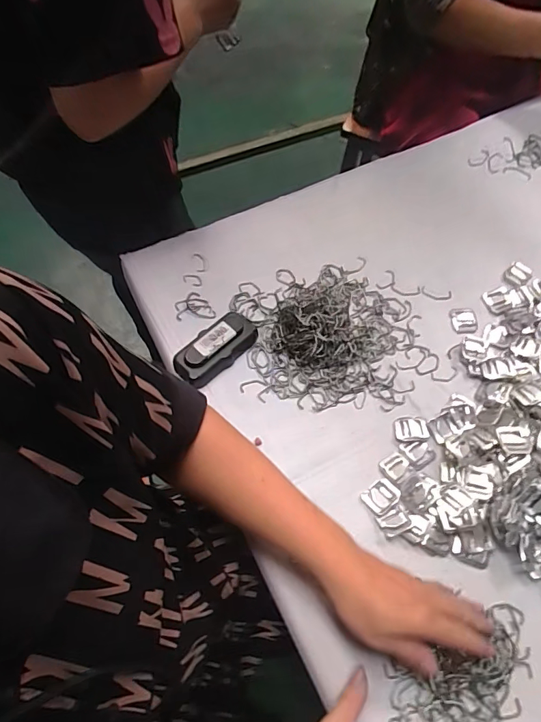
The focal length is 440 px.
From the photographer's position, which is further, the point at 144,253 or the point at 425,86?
the point at 425,86

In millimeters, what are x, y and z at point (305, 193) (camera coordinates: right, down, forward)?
(52, -241, 692)

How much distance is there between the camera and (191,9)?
613 millimetres

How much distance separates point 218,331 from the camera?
53.5 cm

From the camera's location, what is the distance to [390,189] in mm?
694

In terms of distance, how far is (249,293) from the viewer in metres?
0.598

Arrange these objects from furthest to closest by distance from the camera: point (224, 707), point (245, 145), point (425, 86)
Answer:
point (245, 145) > point (425, 86) > point (224, 707)

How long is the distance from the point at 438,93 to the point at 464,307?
0.566 meters

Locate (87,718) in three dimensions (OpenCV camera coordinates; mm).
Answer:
(-111, 218, 243)

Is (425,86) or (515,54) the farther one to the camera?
(425,86)

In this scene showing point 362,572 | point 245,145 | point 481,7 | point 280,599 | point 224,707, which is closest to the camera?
point 362,572

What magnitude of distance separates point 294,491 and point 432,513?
16.1cm

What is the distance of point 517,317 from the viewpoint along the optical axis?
58.0cm

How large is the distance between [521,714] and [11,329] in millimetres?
500

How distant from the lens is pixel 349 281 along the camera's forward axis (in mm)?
611

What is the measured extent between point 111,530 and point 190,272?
0.415 m

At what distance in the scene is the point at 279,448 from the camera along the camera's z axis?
487 mm

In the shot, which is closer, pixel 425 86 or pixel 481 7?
pixel 481 7

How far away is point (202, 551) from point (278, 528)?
0.140 m

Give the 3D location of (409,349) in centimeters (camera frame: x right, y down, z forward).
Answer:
(17.3, -1.0, 55.8)

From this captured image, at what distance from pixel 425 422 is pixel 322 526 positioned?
0.200 m

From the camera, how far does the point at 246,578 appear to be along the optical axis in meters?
0.501

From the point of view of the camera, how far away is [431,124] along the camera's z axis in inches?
38.77
